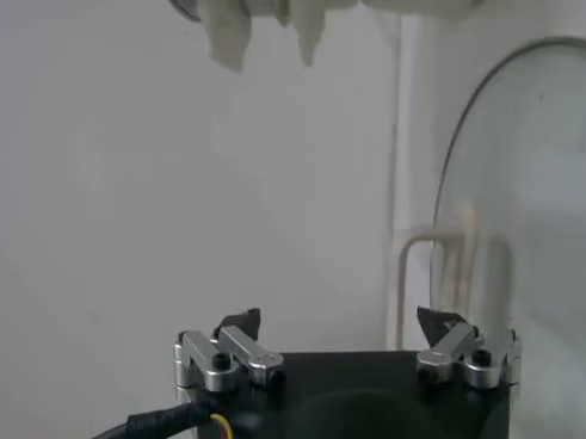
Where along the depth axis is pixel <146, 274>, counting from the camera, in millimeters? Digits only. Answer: 666
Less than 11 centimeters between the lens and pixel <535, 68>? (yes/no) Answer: No
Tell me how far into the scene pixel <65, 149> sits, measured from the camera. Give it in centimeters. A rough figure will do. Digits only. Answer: 64
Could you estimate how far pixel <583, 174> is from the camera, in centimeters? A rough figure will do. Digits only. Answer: 17
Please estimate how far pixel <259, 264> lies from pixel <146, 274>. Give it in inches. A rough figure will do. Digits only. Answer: 7
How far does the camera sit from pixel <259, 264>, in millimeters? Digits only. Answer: 658
